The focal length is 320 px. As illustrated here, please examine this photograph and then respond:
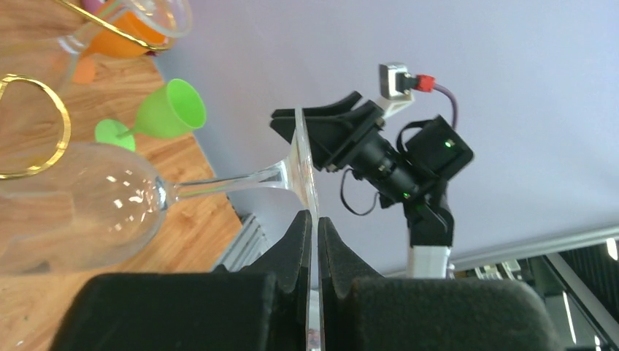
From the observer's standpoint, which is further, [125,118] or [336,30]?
[336,30]

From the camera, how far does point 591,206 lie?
691mm

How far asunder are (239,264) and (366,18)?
0.616 metres

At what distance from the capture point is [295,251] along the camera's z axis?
9.5 centimetres

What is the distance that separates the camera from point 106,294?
0.108 ft

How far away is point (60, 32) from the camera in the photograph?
20.27 inches

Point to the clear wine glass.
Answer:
(87,212)

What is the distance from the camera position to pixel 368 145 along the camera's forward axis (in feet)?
1.272

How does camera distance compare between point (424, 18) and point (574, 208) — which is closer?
point (424, 18)

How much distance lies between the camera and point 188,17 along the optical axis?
240 millimetres

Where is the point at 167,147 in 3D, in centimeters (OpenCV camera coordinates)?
(-31.1, -6.6, 66.1)

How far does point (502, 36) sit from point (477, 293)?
729 millimetres

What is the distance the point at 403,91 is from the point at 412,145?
0.226 feet

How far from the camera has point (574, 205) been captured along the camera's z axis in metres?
0.698

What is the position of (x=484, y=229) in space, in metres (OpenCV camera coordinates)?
(0.413, 0.123, 0.765)

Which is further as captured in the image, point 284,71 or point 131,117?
point 284,71

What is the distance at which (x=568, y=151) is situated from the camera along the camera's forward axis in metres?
0.658

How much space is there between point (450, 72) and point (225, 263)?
0.638 m
